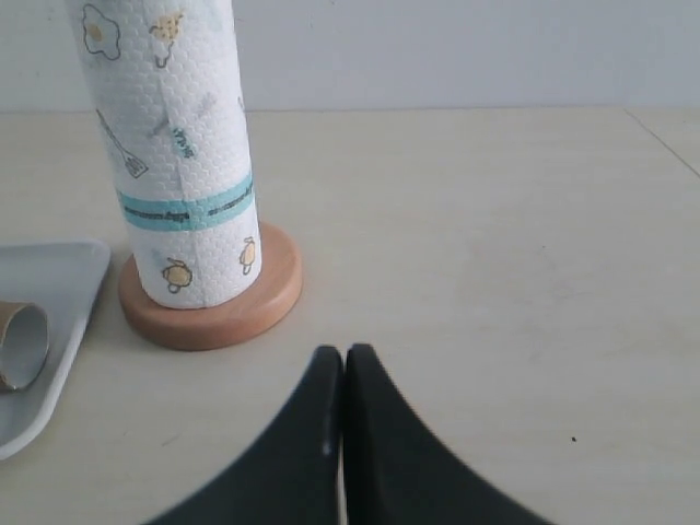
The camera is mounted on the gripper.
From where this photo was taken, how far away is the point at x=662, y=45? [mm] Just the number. 620
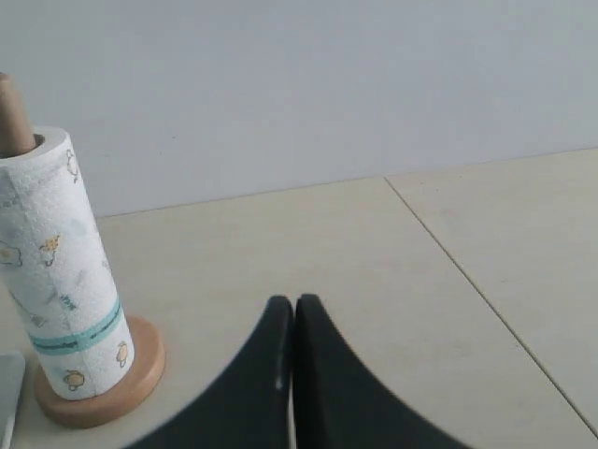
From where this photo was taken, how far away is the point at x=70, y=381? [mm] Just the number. 430
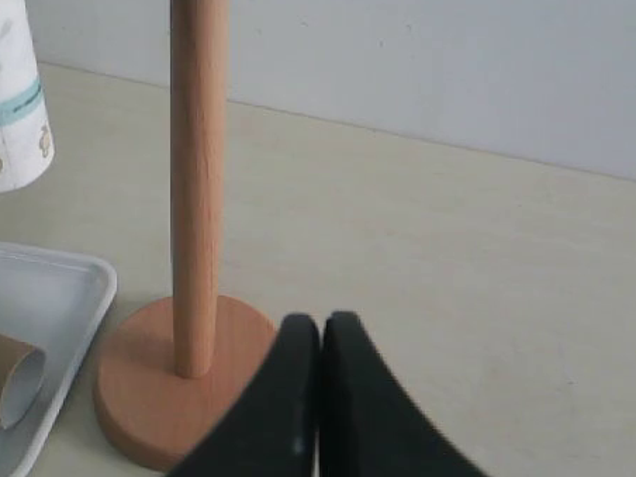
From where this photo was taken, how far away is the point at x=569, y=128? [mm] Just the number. 688
